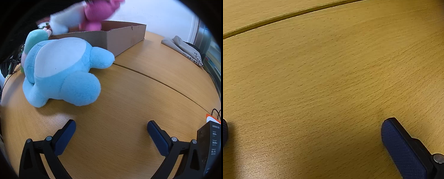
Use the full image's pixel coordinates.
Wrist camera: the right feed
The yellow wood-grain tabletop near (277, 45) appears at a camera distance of 6 in.
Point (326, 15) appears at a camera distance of 7 in.
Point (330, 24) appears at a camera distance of 7 in.
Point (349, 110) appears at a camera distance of 5 in.
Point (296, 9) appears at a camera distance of 7 in.
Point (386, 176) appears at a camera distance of 5 in.
